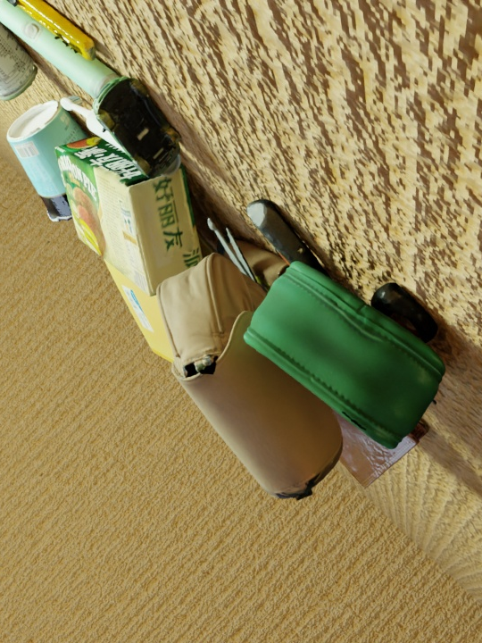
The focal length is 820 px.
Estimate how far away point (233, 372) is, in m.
0.631
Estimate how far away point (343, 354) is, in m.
0.528
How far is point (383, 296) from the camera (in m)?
0.606
